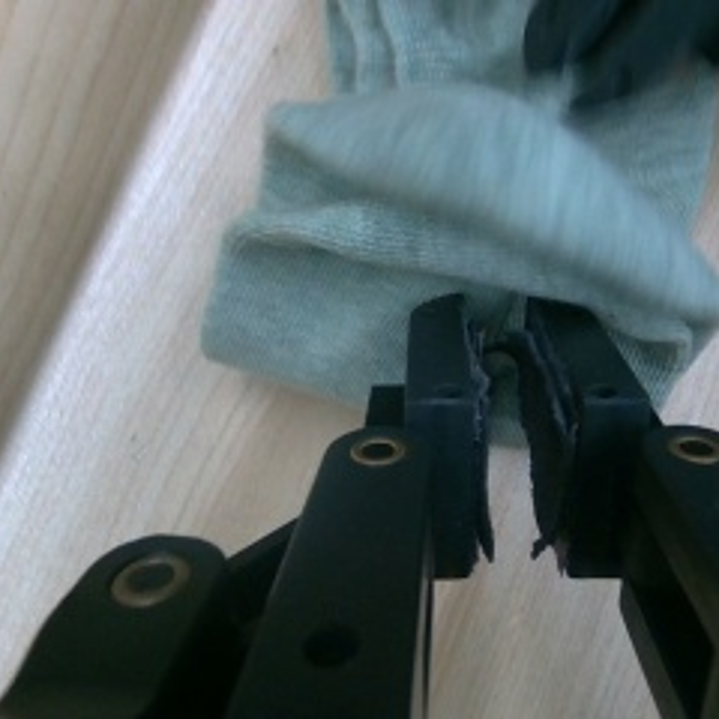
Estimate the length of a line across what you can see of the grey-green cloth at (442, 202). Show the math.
Real span ≈ 8.1 cm
Endpoints: (259, 202), (696, 202)
Span in pixels = 696 - 259 = 437 px
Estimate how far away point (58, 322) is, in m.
0.12
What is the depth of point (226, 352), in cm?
11.5
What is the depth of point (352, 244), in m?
0.10
